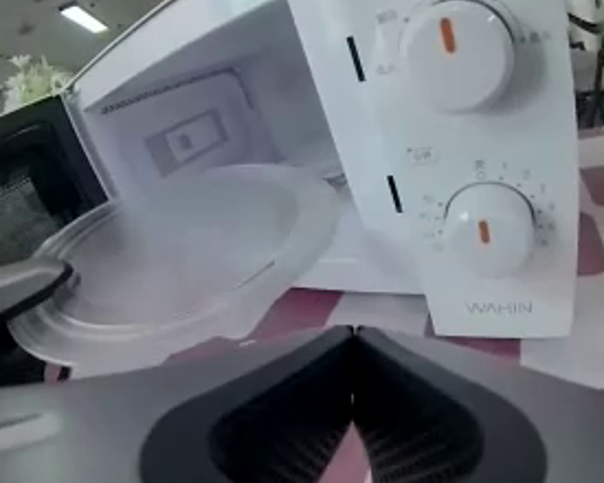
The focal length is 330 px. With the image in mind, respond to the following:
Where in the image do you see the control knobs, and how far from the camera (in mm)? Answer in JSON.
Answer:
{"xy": [455, 42], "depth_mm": 82}

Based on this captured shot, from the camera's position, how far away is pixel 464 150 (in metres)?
0.118

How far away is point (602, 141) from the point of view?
301mm

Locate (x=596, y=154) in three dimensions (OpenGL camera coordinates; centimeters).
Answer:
(34.3, 8.9, -28.8)

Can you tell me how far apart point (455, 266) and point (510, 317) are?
0.150 ft

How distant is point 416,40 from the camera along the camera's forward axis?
0.088 metres

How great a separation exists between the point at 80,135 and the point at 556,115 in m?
0.411

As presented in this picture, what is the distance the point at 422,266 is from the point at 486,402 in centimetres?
10.6

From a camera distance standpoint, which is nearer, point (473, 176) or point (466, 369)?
point (466, 369)

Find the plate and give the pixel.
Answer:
(176, 249)

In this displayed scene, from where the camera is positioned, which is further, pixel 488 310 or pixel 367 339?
pixel 488 310

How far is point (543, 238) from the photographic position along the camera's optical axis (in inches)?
4.84

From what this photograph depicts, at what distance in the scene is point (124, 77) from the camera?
242 mm

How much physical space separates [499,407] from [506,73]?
0.307 feet

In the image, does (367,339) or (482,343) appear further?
(482,343)

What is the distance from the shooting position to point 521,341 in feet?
0.586

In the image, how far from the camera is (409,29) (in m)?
0.089

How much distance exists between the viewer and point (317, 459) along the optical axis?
10.3 centimetres

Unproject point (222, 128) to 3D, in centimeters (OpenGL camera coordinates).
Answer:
(-12.2, 16.5, -47.7)
